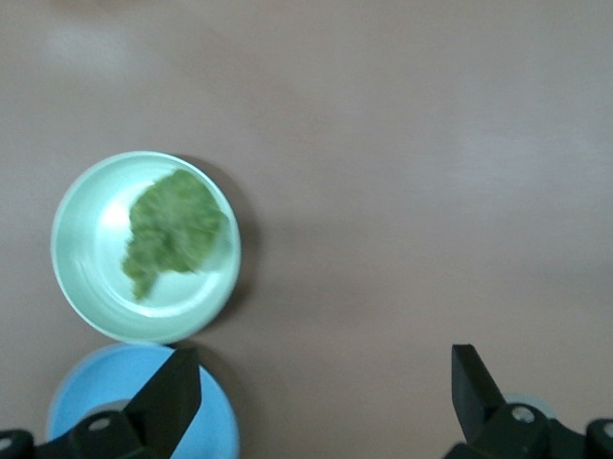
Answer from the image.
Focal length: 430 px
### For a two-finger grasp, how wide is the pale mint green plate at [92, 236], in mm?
196 mm or so.

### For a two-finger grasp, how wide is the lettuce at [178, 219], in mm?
106 mm or so.

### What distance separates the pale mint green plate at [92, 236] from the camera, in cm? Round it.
46 cm.

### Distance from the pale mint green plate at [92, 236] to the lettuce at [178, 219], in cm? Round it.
Somewhere around 11 cm.

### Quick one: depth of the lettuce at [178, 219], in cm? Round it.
Looks like 44 cm.

